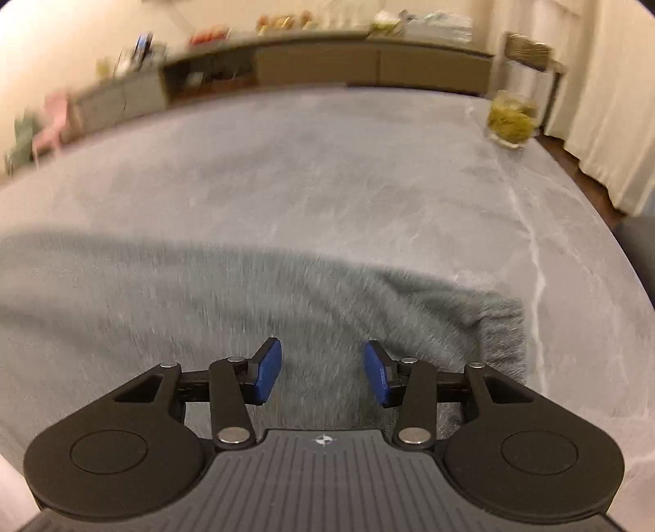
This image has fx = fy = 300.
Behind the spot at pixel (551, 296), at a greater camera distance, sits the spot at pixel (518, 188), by 3.1 in.
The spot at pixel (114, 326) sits 6.7 in from the camera.
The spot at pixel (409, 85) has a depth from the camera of 48.1 in.
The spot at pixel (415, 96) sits 15.9 in from the camera.
